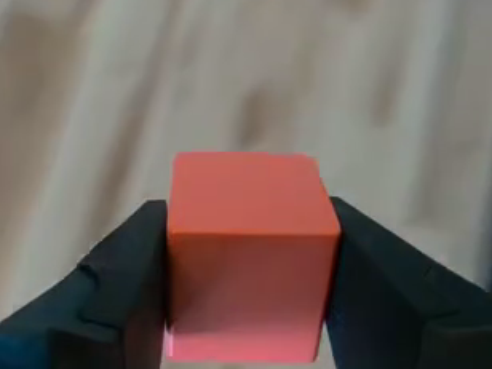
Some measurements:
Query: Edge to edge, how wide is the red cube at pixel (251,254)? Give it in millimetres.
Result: 28 millimetres
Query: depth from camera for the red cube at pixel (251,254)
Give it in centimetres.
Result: 8.7 centimetres
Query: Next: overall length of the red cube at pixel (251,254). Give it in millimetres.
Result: 41 millimetres
